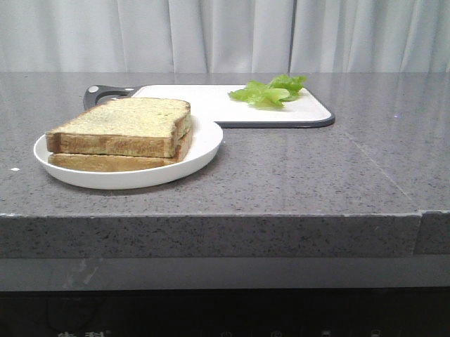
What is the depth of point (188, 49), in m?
0.816
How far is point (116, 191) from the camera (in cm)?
28.7
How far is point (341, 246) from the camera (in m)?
0.270
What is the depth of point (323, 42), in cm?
83.6
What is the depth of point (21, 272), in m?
0.301
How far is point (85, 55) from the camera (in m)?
0.844
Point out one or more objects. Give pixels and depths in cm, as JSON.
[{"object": "green lettuce leaf", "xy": [273, 94], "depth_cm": 48.4}, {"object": "white curtain", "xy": [37, 36], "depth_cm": 81.8}, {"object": "white round plate", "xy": [207, 137], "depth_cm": 39.8}]
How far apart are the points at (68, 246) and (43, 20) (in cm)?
74.8
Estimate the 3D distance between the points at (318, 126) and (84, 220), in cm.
30.3
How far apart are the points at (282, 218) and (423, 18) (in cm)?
77.7
